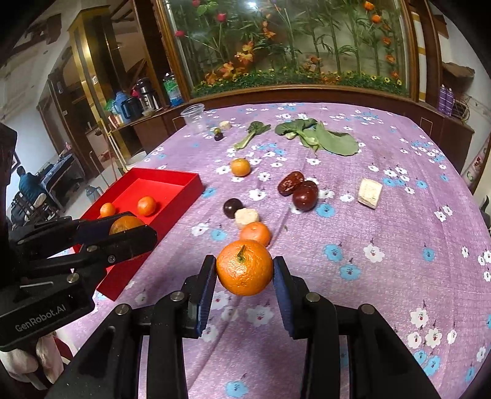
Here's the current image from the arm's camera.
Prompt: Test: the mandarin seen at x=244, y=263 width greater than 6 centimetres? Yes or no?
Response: No

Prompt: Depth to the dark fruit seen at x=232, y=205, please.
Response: 24.9 centimetres

